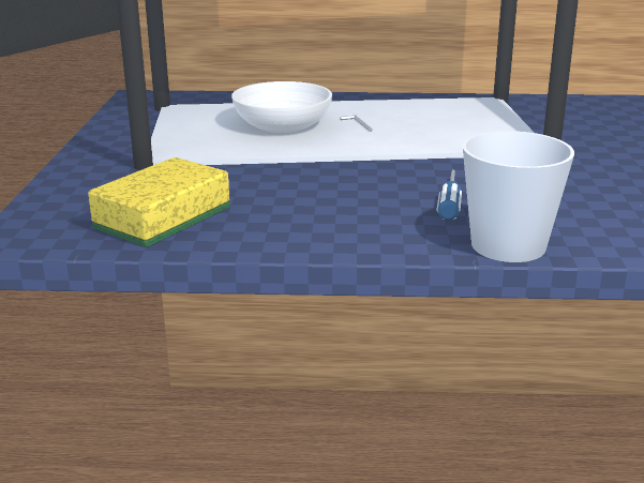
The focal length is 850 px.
How far is the sponge seen at [159, 200] from me, looking through this camera, in cm? Round it. 74cm
Is the bowl seen at [282, 99] set back farther from the camera than the cup seen at [514, 193]? Yes or no? yes
What's the distance to the spot at pixel [86, 330] from the camera position, in cm? Round it. 181cm
depth of the screwdriver seen at [449, 199]
Report lengths in cm. Round it. 78cm
Please determine whether the spot at pixel [171, 364] is closer to the camera than the spot at pixel [167, 94]. Yes or no? no
